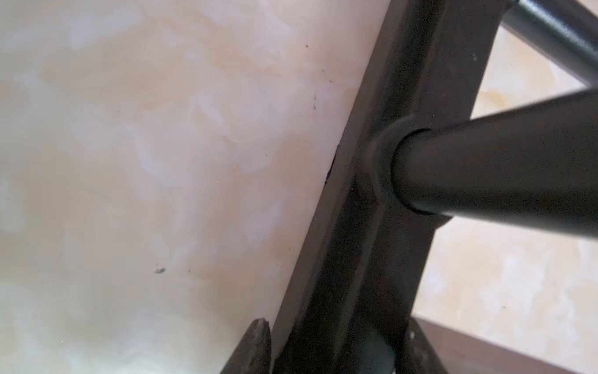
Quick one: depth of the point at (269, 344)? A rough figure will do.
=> 9 centimetres
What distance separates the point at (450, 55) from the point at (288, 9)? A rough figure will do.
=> 6 centimetres
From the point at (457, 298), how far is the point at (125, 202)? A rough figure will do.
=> 13 centimetres
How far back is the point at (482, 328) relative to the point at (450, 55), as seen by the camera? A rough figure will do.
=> 4 centimetres
